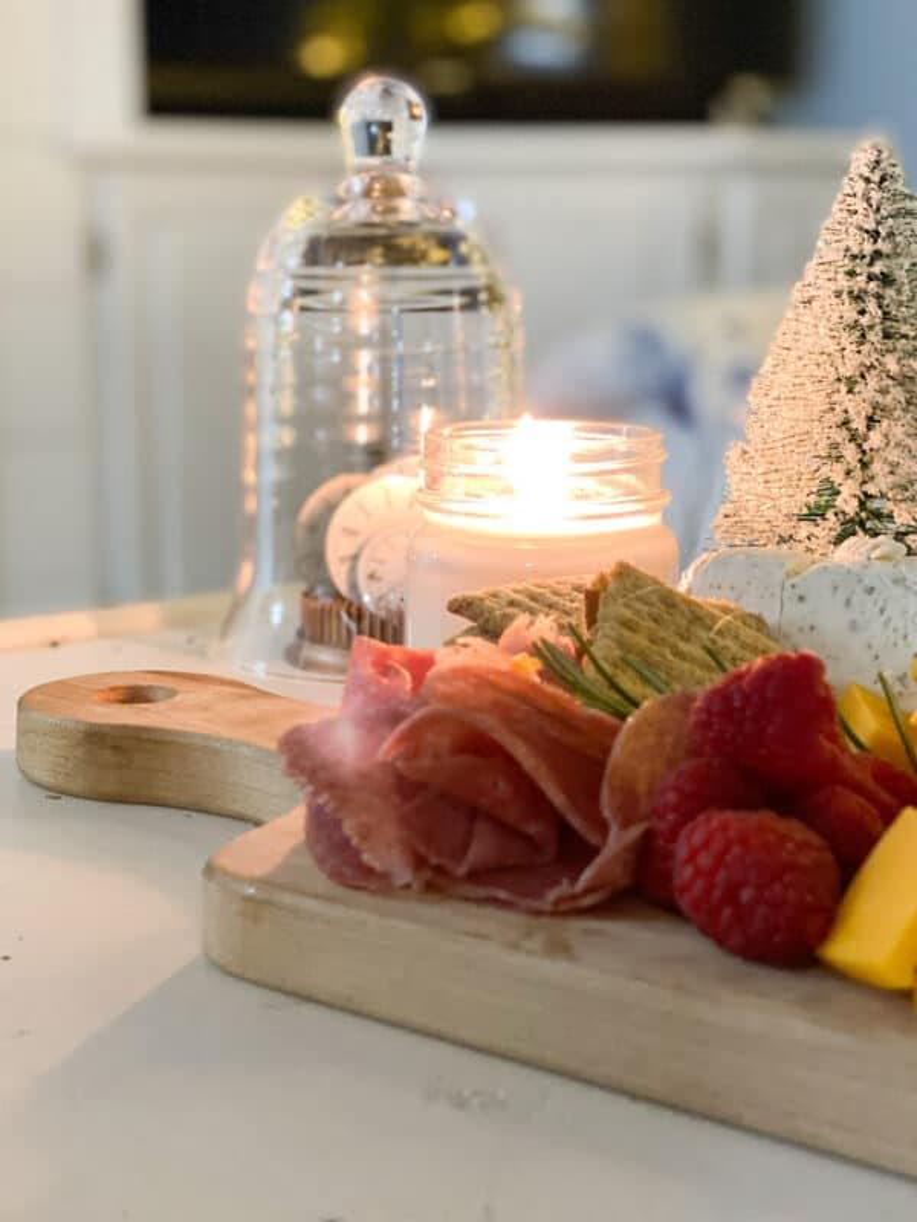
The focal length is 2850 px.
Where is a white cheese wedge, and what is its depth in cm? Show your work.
Pixel: (746, 578)
Edges: (682, 578), (807, 567)
Span in pixels = √((807 - 682)² + (578 - 567)²) = 125 px
Actual span ≈ 2.8 cm
Distance from the camera = focal length × actual span / span in pixels = 2850 × 2.8 / 125 = 63.8 cm
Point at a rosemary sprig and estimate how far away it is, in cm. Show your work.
Pixel: (576, 680)
Edges: (534, 643), (624, 718)
Span in pixels = √((624 - 534)² + (718 - 643)²) = 117 px
Actual span ≈ 2.4 cm
Distance from the camera = focal length × actual span / span in pixels = 2850 × 2.4 / 117 = 58.5 cm
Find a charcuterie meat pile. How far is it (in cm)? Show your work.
Pixel: (465, 784)
Edges: (288, 735), (639, 833)
Span in pixels = √((639 - 288)² + (833 - 735)²) = 364 px
Actual span ≈ 6.9 cm
Distance from the camera = focal length × actual span / span in pixels = 2850 × 6.9 / 364 = 54.0 cm
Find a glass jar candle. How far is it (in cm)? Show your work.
Pixel: (532, 512)
Edges: (410, 552), (661, 466)
Span in pixels = √((661 - 410)² + (552 - 466)²) = 265 px
Actual span ≈ 6.4 cm
Distance from the camera = focal length × actual span / span in pixels = 2850 × 6.4 / 265 = 68.8 cm
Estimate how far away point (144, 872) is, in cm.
61.7
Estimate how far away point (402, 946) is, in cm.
53.1
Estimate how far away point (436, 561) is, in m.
0.696
